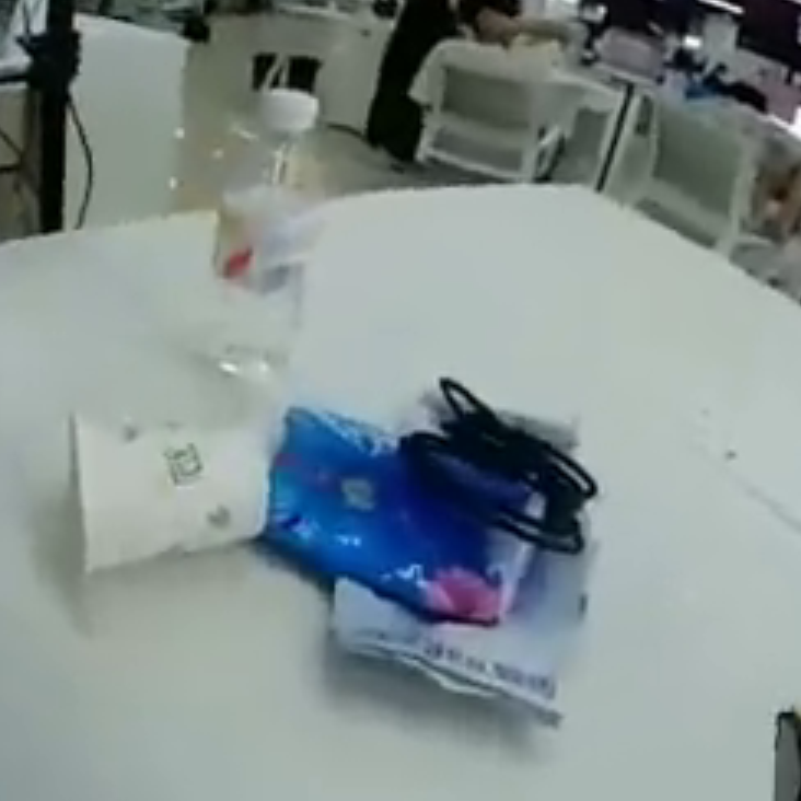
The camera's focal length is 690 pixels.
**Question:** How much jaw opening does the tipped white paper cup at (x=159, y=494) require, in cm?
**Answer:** Somewhere near 5.4 centimetres.

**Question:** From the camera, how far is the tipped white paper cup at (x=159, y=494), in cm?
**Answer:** The depth is 27.2 centimetres.

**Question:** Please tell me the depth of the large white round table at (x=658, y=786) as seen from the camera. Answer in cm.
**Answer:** 25.3 centimetres, roughly.

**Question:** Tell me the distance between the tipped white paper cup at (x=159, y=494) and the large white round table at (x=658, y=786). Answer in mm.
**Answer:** Estimated: 248 millimetres.

